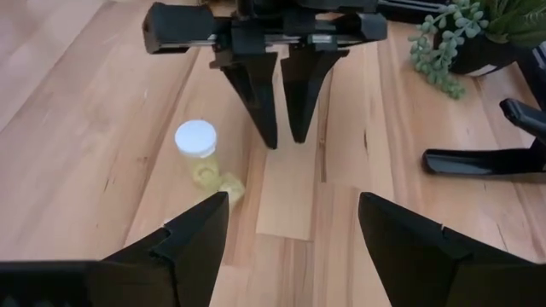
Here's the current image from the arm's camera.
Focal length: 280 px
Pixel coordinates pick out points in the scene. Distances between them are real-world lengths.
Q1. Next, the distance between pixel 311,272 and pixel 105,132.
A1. About 21.0 centimeters

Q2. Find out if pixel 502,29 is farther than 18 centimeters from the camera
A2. Yes

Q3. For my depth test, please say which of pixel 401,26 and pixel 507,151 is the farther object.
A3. Pixel 401,26

